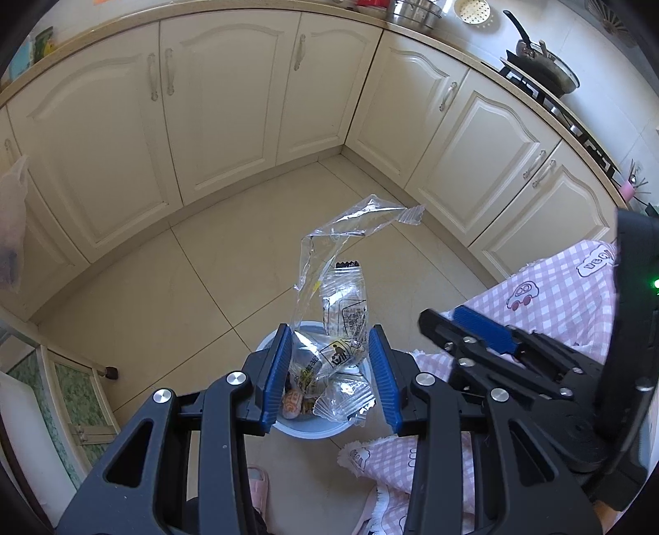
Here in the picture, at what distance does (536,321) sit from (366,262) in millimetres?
730

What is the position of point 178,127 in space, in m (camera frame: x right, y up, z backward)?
(-0.432, 0.404, -0.556)

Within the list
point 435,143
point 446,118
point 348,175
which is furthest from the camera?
point 348,175

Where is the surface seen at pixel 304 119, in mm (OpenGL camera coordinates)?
(-102, 600, -906)

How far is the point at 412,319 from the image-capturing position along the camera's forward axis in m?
0.88

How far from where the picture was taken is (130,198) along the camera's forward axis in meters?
0.59

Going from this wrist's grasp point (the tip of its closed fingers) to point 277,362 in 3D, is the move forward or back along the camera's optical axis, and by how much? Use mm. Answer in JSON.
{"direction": "back", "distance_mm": 41}

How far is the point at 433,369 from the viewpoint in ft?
1.14

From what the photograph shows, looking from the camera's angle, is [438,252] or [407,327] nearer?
[407,327]

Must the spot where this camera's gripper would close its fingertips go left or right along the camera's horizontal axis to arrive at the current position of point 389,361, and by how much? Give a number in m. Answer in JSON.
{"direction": "right", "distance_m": 0.022}

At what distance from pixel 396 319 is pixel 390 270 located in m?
0.20

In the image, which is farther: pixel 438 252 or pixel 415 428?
pixel 438 252

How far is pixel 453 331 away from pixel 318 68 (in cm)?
96.3

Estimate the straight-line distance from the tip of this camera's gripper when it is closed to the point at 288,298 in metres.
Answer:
0.70

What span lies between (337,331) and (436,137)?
1012 millimetres

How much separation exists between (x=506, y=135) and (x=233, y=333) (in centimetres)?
112.9

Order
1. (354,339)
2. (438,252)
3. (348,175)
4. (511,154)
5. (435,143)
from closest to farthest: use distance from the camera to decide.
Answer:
(354,339) < (511,154) < (435,143) < (438,252) < (348,175)

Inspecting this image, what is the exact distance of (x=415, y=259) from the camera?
1.03 m

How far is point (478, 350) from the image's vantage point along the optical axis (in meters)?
0.10

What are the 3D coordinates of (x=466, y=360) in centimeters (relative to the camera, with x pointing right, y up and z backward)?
(5.8, -3.9, -9.2)

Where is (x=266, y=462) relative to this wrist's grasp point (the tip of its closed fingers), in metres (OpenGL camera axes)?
(-0.173, -0.501, -0.403)

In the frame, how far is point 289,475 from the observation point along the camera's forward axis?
1.723 feet

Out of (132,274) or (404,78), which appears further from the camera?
(404,78)

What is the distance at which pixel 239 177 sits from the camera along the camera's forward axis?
916 millimetres

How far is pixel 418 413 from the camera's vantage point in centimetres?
6.4

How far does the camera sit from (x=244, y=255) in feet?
2.81

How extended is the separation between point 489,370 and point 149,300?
2.927 ft
